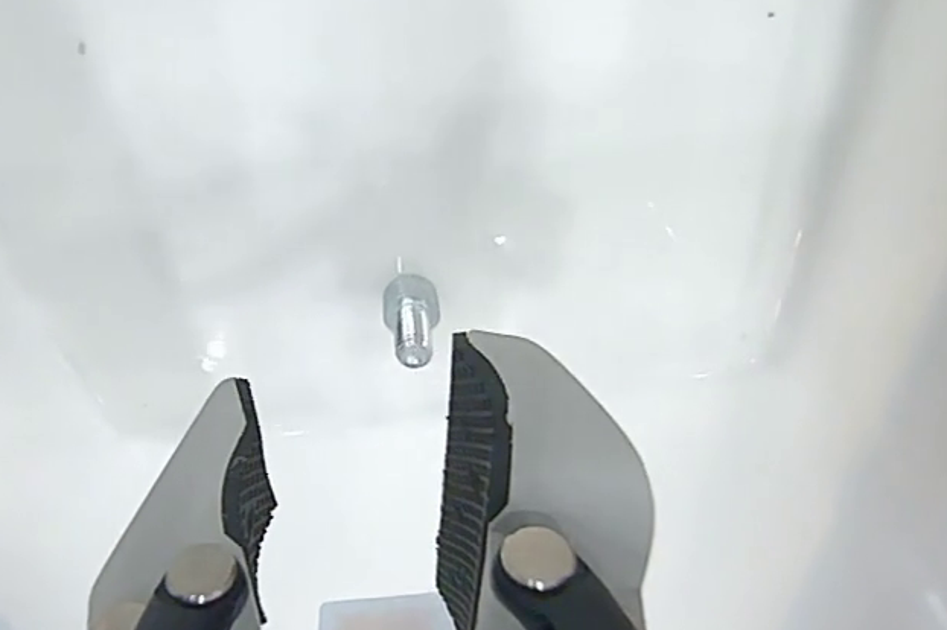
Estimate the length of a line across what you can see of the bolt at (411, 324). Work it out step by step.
Physical size ~ 2.1 cm
Edge pixels: (411, 274), (411, 369)
Size in pixels = 369 - 274 = 95 px
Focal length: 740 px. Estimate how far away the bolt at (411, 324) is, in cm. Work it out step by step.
Distance = focal length * physical size / size in pixels = 740 * 2.1 / 95 = 16.4 cm
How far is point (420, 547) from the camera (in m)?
0.234
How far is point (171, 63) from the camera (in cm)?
12.9
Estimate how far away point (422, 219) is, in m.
0.152
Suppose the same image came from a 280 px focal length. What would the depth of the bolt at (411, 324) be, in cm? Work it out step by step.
Distance = focal length * physical size / size in pixels = 280 * 2.1 / 95 = 6.2 cm
